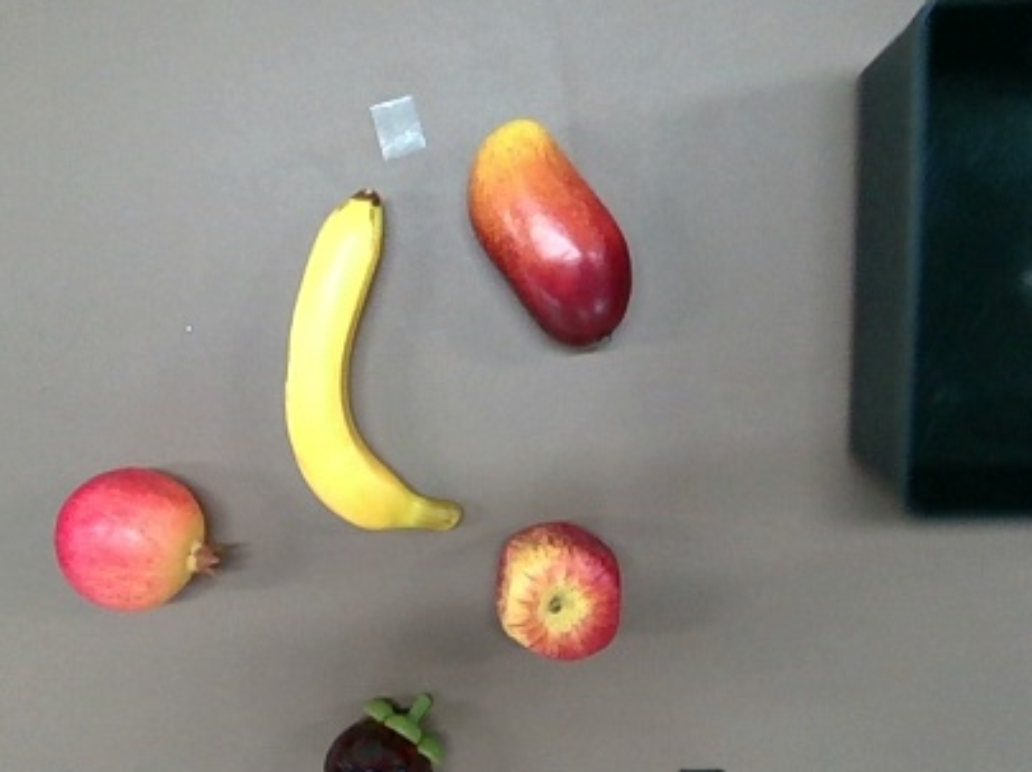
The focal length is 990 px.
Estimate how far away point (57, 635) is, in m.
0.587
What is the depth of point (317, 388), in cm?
52.3
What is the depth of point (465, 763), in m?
0.590
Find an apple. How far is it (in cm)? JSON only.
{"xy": [556, 566], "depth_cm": 50.8}
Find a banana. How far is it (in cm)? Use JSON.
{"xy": [352, 482], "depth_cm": 53.5}
